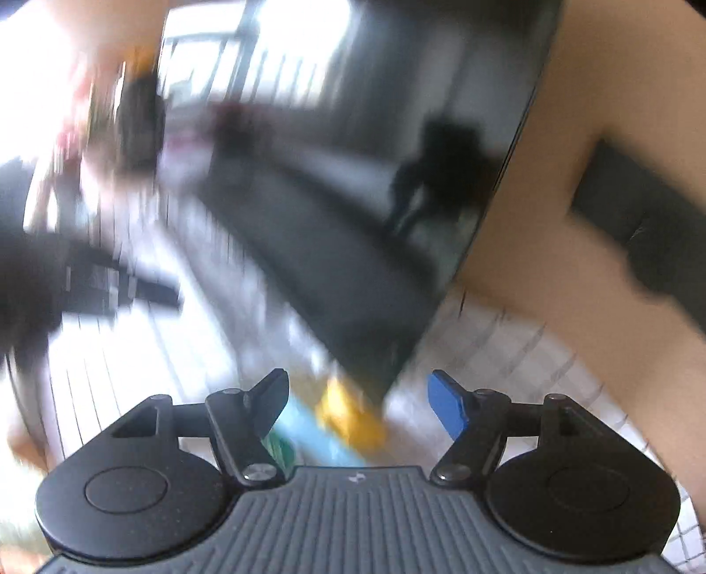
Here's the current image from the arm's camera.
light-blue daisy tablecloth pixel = not in this picture
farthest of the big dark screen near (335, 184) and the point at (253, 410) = the big dark screen near (335, 184)
